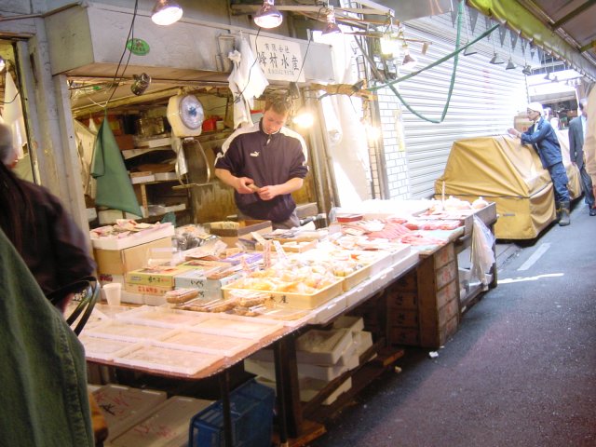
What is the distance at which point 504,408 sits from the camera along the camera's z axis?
14.0ft

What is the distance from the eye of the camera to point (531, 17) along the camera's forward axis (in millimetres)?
8055

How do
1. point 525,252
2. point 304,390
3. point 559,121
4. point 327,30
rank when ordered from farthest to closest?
point 559,121 → point 525,252 → point 327,30 → point 304,390

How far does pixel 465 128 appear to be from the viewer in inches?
535

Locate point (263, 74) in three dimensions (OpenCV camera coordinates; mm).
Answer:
(-396, -1694, 6277)

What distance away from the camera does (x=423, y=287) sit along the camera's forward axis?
18.3 feet

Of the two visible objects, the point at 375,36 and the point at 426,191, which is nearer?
the point at 375,36

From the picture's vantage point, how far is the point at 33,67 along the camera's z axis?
15.4ft

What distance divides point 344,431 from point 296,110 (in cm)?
465

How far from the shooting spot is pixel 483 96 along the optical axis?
50.0 feet

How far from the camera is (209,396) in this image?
16.0 ft

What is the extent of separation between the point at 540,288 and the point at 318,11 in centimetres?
466

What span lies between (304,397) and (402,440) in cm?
83

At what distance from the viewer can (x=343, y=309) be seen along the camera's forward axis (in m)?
3.88

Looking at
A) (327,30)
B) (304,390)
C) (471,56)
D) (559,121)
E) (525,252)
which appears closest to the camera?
(304,390)

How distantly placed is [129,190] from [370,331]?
9.21 feet

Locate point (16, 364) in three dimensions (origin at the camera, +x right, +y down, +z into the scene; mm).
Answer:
(-557, 279, 1096)

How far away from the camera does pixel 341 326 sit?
16.3ft

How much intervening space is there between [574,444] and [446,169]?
8.11m

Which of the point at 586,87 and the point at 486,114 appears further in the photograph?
the point at 586,87

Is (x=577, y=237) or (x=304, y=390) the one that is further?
(x=577, y=237)

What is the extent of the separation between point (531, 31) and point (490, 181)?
330cm

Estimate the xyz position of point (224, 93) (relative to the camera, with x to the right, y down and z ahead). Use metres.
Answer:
(-0.98, -1.75, 7.45)
